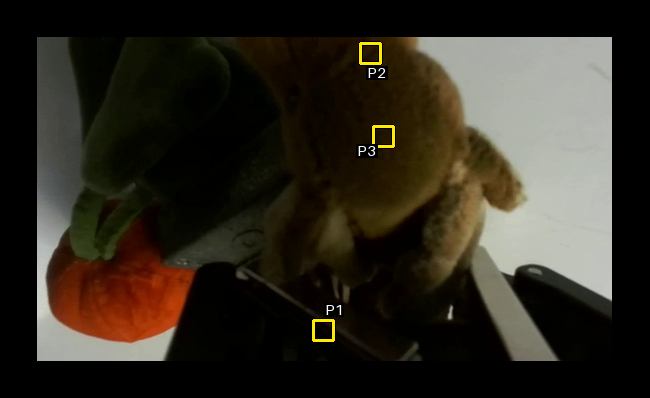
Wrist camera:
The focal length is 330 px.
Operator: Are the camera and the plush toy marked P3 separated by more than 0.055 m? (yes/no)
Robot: Yes
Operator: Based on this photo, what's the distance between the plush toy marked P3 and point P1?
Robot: 0.053 m
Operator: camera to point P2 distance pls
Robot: 0.077 m
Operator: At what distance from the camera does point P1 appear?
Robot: 0.088 m
